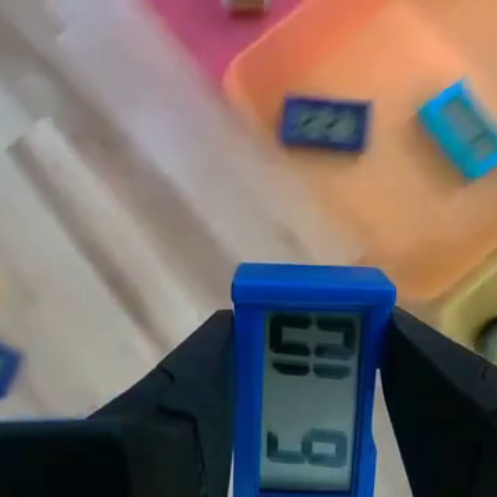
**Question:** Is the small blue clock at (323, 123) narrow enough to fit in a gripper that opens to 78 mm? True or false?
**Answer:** True.

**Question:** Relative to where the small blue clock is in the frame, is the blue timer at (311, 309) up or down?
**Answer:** Down.

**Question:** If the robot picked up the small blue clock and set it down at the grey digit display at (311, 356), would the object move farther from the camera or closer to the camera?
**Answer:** Closer.

